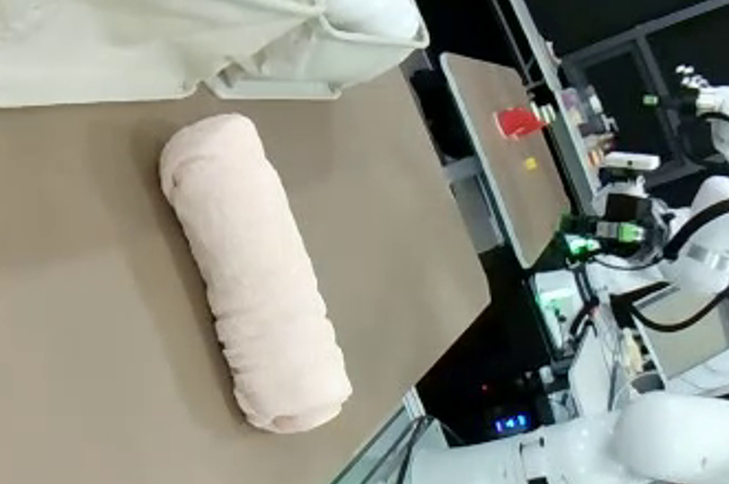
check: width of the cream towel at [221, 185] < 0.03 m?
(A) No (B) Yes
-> (A) No
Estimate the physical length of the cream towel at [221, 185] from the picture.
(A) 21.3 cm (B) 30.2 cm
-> (A) 21.3 cm
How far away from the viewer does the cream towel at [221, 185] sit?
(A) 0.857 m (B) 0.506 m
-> (B) 0.506 m
